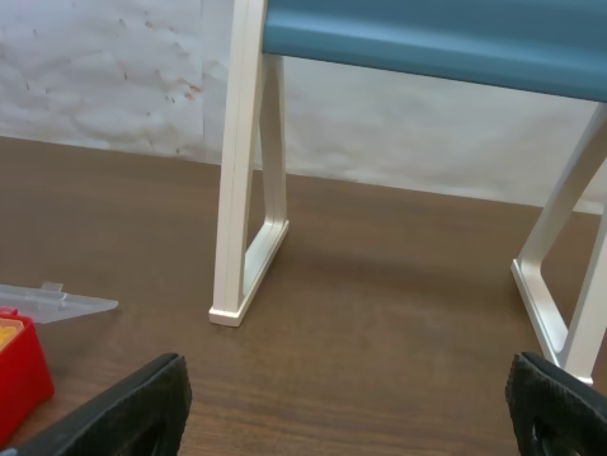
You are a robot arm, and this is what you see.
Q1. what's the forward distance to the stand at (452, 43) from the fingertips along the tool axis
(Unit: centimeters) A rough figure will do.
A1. Approximately 23 cm.

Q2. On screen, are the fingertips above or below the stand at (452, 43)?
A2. Below.

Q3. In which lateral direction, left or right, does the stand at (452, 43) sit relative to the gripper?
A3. Right.

